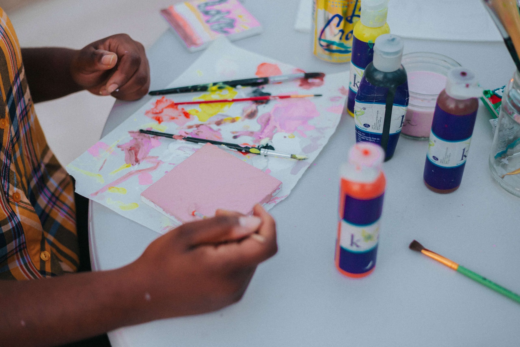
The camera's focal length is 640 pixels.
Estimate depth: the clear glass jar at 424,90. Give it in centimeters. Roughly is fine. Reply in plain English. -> The depth is 73 cm.
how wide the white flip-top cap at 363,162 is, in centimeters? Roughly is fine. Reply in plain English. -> My estimate is 4 cm.
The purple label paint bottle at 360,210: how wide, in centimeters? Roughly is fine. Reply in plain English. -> Somewhere near 4 cm.
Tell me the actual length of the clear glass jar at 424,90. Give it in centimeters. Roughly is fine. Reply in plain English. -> Estimated 10 cm.
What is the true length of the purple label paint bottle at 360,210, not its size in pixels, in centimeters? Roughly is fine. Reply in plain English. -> That's around 12 cm.
